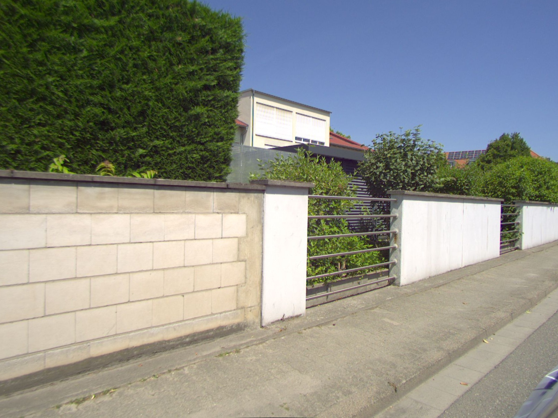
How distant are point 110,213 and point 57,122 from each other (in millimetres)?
1135

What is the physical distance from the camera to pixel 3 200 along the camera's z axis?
2.41 meters

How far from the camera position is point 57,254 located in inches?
103

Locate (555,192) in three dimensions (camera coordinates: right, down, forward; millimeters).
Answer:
(10859, -647, 13647)

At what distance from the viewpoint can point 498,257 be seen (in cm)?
937

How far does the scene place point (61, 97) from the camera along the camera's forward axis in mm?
3255

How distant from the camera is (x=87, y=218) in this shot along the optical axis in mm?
2761

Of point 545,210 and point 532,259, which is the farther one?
point 545,210

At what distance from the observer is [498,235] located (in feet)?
30.7

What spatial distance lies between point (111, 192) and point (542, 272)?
8578 mm

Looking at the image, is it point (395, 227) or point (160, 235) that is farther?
point (395, 227)

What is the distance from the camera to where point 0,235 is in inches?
94.6

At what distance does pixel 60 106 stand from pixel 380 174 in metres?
5.48

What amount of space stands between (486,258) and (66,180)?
9.35m

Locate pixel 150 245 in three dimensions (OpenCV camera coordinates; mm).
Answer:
(-1142, 315, 3077)

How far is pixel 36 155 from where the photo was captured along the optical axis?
3199 mm

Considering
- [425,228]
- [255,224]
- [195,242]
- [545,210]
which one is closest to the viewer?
[195,242]

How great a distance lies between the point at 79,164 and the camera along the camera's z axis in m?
3.47

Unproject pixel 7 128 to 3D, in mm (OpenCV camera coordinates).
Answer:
(-2384, -684, 3025)

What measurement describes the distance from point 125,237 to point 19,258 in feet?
2.40

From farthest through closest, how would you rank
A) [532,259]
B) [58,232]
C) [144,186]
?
[532,259] → [144,186] → [58,232]

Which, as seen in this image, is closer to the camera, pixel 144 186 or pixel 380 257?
pixel 144 186

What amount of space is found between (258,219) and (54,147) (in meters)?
2.11
